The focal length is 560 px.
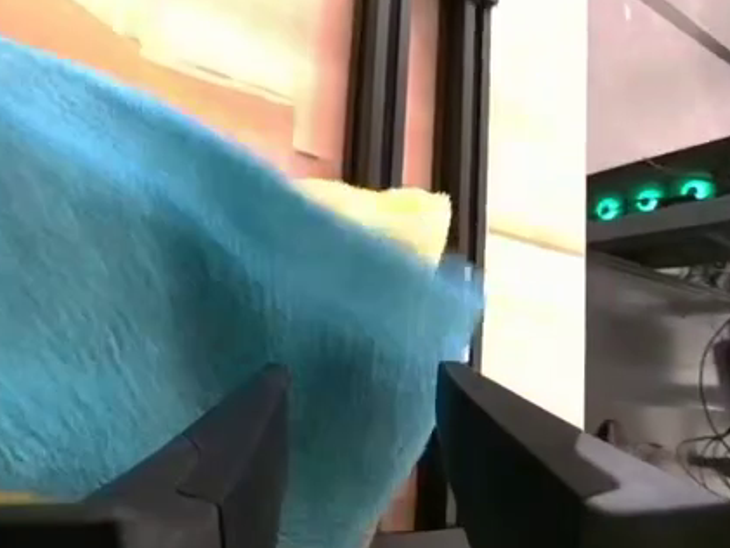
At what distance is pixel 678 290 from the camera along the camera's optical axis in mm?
2141

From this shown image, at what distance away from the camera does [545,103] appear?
0.36 m

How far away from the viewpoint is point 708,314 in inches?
89.21

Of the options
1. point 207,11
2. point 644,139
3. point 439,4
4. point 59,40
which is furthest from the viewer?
point 644,139

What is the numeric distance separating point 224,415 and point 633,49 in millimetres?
2485

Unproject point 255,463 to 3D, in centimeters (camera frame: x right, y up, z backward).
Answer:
(-1.4, -2.4, -6.9)

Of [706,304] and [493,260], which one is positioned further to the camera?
[706,304]

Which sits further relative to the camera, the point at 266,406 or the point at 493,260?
the point at 493,260

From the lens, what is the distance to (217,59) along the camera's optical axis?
22.7cm

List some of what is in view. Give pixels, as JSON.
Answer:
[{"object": "fuzzy teal towel", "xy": [49, 306]}]

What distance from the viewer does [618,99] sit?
2070 mm

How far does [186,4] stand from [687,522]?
0.24 m

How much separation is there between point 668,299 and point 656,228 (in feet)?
2.87

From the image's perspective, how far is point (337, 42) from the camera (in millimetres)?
268

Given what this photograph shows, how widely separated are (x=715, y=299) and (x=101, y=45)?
101.21 inches

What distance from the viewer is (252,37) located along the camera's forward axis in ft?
0.78

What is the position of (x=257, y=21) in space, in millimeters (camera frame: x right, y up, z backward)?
(-47, 108, -241)

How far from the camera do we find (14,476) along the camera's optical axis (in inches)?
4.91
